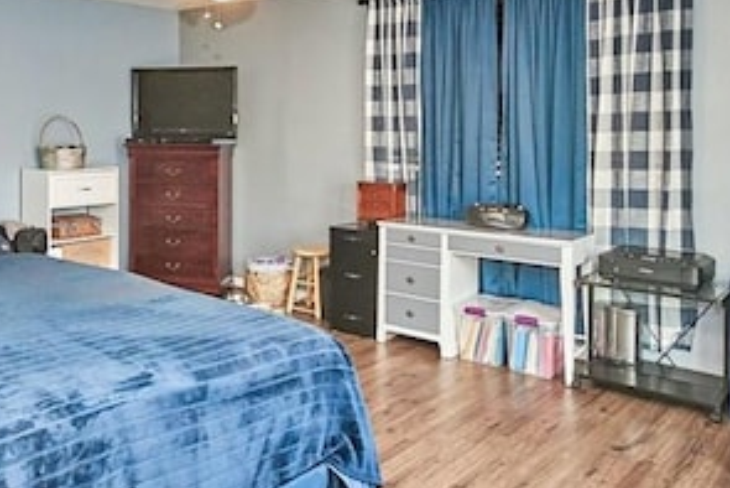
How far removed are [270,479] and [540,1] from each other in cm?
367

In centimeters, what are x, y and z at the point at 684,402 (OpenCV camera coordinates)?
(151, 75, 423)

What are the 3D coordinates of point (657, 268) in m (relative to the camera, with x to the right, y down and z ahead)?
(1.42, 0.10, 4.22)

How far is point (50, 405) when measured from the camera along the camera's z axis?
5.34 feet

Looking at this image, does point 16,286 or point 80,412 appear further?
point 16,286

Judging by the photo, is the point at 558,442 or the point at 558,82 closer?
the point at 558,442

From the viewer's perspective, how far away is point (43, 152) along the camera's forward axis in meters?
5.31

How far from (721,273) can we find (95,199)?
415 centimetres

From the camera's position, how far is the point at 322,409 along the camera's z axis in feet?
7.52

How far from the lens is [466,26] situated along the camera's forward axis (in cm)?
502

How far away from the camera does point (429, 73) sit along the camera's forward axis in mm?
5197

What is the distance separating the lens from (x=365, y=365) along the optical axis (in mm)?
4604

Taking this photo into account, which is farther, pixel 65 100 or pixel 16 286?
pixel 65 100

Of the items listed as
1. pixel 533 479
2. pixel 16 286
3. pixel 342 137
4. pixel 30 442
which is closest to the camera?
pixel 30 442

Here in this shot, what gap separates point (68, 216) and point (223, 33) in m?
2.08

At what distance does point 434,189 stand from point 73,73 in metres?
3.01

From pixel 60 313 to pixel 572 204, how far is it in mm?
3410

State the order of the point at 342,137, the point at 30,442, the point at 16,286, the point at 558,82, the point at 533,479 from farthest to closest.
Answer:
the point at 342,137 > the point at 558,82 > the point at 533,479 > the point at 16,286 > the point at 30,442

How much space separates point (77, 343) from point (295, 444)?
690 mm

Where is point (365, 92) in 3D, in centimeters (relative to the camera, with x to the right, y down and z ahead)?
(-2, -112, 545)

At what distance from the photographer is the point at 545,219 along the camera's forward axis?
4949 mm

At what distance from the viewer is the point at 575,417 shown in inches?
159

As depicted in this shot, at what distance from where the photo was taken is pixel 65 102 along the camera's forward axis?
5.57 metres
